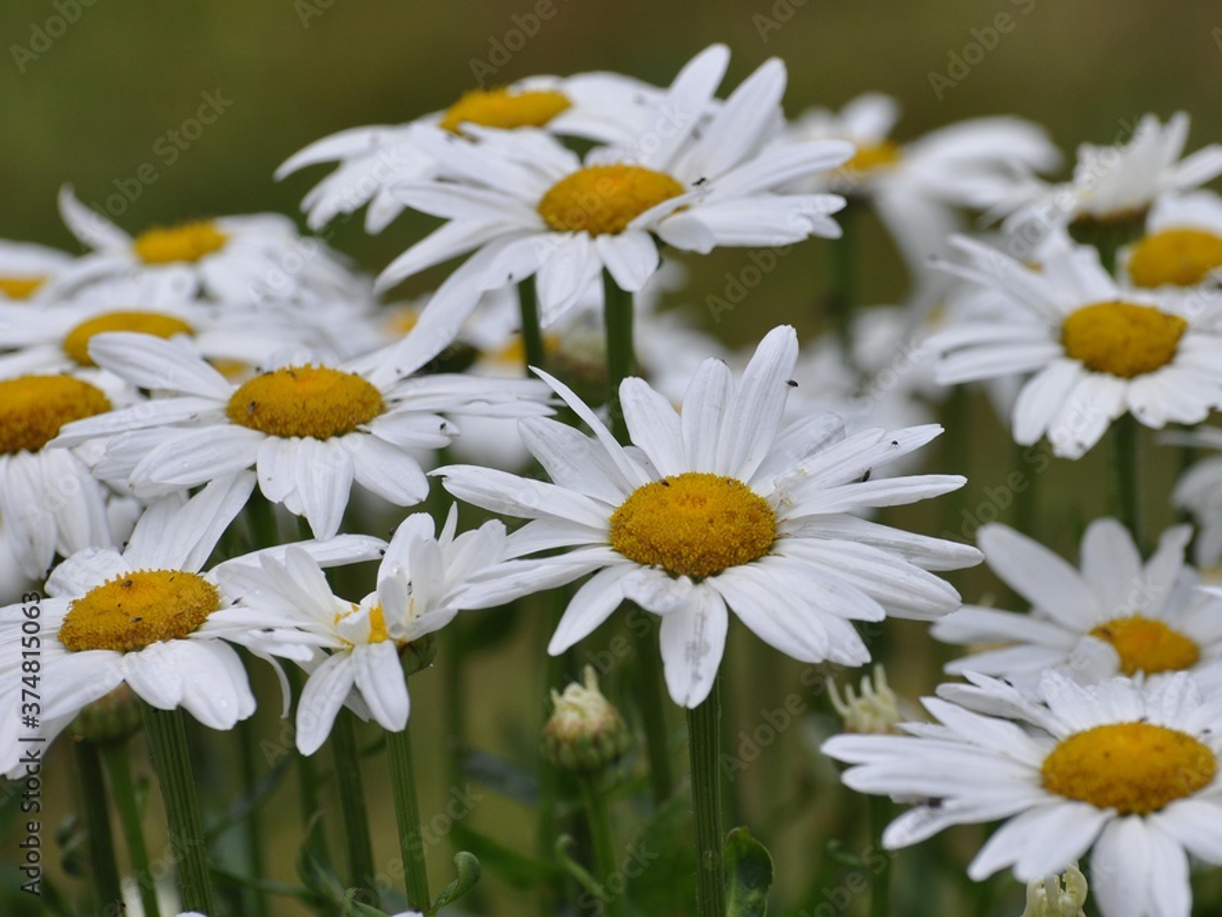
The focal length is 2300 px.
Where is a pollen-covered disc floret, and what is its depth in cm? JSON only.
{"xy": [1128, 767], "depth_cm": 28.9}
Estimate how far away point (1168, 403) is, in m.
0.37
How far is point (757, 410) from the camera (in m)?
0.33
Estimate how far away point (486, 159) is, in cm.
38.3
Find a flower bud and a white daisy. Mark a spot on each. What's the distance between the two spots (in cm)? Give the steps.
Flower bud: at (584, 728), depth ≈ 34.5 cm
White daisy: at (720, 522), depth ≈ 31.3 cm
Offset across the image ≈ 3.7 cm
Depth offset = 34.5 - 31.3 = 3.2 cm
Straight-line distance = sqrt(offset across the image^2 + depth offset^2) = sqrt(3.7^2 + 3.2^2) = 4.9 cm
